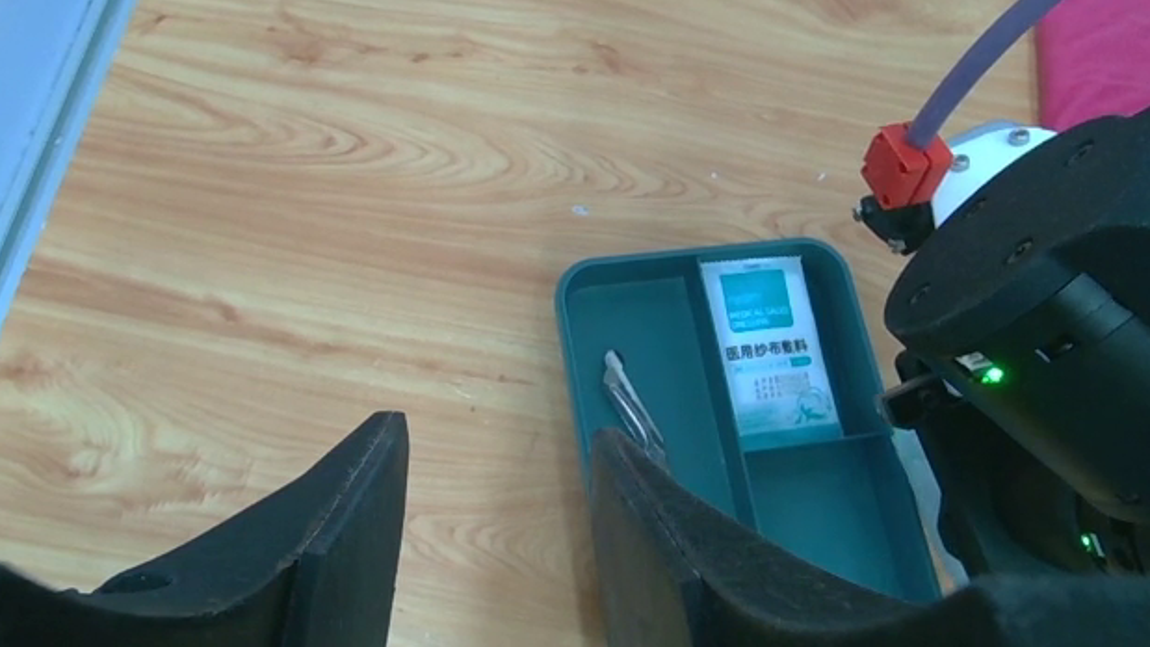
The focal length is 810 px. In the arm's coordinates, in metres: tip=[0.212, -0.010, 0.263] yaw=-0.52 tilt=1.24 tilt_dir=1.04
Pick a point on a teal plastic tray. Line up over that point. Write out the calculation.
Teal plastic tray: pixel (822, 493)
Where the gripper would land: (474, 570)
Offset right in the picture: about 0.175 m
Offset up in the picture: about 0.041 m
Picture right, in the arm's axes = (cos(yaw), sin(yaw)) = (cos(-0.52), sin(-0.52)) = (0.868, -0.497)
Picture up, in the arm's axes = (-sin(yaw), cos(yaw)) = (0.497, 0.868)
Move = offset right * picture right + offset up * picture up = 0.175 * (0.868, -0.497) + 0.041 * (0.497, 0.868) = (0.172, -0.051) m
Goal = tip + move = (0.212, -0.010) + (0.172, -0.051) = (0.384, -0.061) m
Distance to move = sqrt(0.172^2 + (-0.051)^2) = 0.179 m
Lined up already (within 0.02 m)? 0.179 >= 0.02, so no
